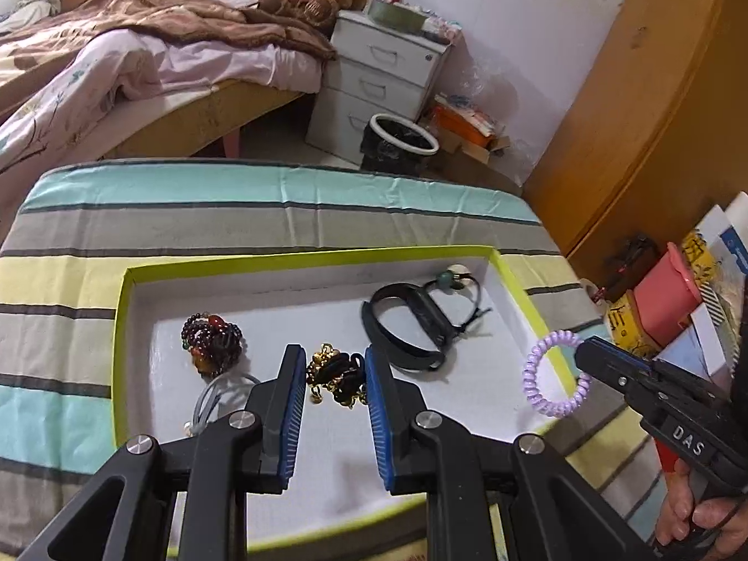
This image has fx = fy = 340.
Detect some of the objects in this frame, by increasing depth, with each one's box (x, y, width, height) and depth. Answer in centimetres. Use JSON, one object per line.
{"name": "dark red beaded bracelet", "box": [180, 313, 63, 66], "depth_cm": 16.7}
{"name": "black fitness band", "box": [361, 274, 125, 97], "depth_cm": 22.2}
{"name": "black trash can", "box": [360, 114, 79, 63], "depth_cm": 97.9}
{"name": "white drawer cabinet", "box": [306, 11, 144, 153], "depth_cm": 104.6}

